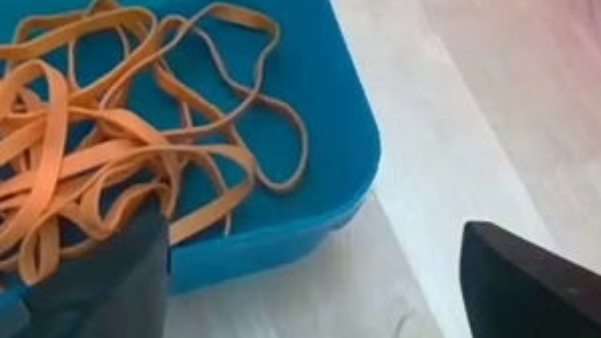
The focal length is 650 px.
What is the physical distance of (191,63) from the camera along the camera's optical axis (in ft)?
0.759

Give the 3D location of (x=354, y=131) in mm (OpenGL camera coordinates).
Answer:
(14, 10, -167)

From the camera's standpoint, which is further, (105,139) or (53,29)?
(53,29)

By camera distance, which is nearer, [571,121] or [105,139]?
[105,139]

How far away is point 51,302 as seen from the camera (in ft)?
0.234

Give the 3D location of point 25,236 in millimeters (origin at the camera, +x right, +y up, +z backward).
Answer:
(-81, -20, -189)

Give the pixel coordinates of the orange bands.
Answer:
[35, 157]

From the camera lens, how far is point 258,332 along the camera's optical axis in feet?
0.670

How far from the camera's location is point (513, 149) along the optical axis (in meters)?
0.225

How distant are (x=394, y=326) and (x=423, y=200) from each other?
42mm

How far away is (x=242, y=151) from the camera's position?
0.198 m

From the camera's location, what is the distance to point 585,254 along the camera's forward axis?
21.3cm

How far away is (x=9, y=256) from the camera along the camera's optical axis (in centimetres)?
20.0

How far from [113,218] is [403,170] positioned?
96mm

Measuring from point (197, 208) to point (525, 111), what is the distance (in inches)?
4.61

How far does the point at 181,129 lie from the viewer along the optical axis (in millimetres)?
207

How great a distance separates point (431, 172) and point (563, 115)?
0.168 ft

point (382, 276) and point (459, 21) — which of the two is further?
point (459, 21)
